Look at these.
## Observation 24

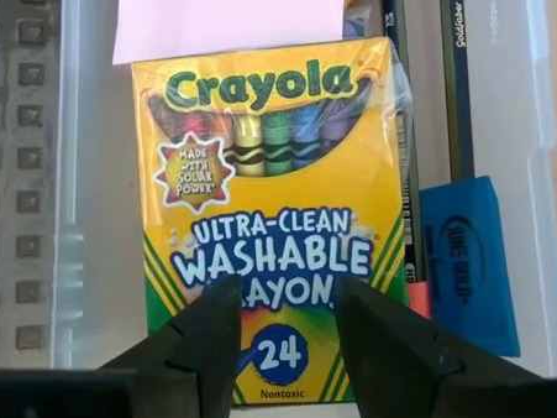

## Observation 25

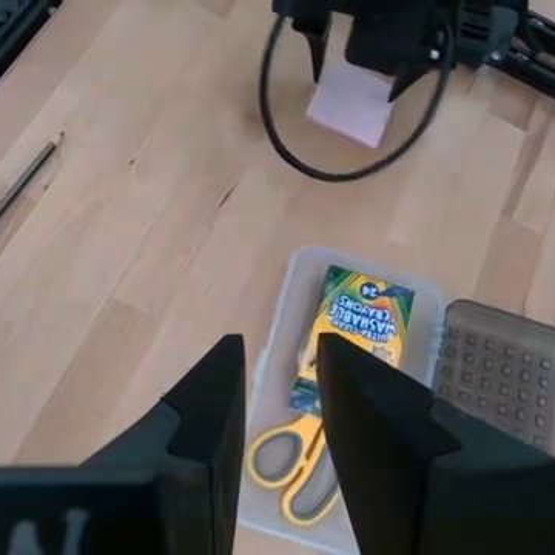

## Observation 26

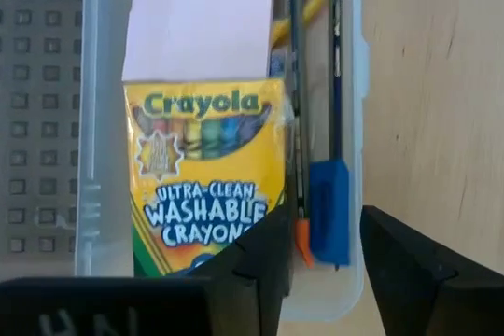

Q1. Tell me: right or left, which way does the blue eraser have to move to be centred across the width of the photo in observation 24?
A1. Left

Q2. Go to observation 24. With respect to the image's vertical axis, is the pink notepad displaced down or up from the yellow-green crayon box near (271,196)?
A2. Up

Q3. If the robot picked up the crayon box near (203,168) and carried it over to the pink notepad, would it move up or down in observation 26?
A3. Up

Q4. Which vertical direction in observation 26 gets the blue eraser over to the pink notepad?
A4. Up

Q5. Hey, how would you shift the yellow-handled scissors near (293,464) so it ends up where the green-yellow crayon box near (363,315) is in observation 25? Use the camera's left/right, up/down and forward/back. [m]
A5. Right 0.056 metres / up 0.118 metres / forward 0.005 metres

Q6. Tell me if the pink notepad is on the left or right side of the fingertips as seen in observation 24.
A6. Left

